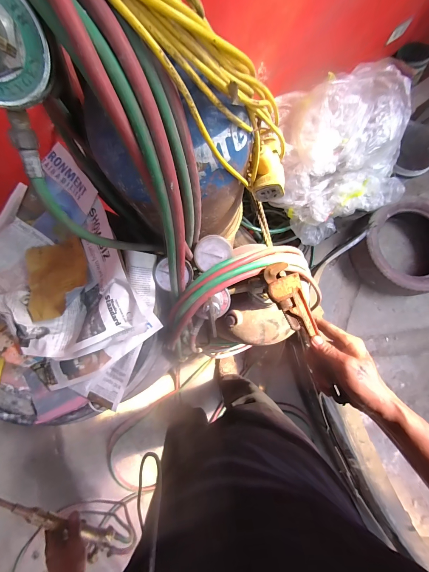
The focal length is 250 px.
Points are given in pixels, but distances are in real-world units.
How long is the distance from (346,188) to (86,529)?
1396 millimetres

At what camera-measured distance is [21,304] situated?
1.337 feet

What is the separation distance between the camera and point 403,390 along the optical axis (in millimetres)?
1367

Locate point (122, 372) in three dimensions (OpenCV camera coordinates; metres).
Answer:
(-0.164, 0.155, 0.442)

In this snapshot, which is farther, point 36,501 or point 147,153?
point 36,501

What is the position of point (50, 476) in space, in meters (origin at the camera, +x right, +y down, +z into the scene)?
(-0.933, 1.083, 1.414)

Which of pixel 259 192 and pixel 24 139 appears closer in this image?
pixel 24 139

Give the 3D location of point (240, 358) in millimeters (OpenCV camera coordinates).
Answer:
(136, 383, 1311)

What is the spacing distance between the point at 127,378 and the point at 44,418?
0.525ft

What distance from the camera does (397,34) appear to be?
46.43 inches

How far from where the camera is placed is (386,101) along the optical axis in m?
0.959

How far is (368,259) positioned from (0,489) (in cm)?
233.4

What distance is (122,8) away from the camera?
6.60 inches

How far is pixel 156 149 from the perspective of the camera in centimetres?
21.8

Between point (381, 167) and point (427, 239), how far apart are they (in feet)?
1.670

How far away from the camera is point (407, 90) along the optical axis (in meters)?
0.944

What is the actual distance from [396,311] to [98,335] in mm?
1562

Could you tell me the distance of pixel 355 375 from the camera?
1.104ft

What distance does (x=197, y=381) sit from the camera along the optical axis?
1.298 meters

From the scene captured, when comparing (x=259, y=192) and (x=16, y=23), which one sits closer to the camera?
(x=16, y=23)

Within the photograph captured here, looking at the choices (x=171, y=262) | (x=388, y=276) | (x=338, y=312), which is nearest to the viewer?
(x=171, y=262)

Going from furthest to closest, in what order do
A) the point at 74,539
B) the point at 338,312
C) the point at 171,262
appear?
1. the point at 338,312
2. the point at 74,539
3. the point at 171,262

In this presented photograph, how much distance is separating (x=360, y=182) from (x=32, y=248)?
123.1 centimetres
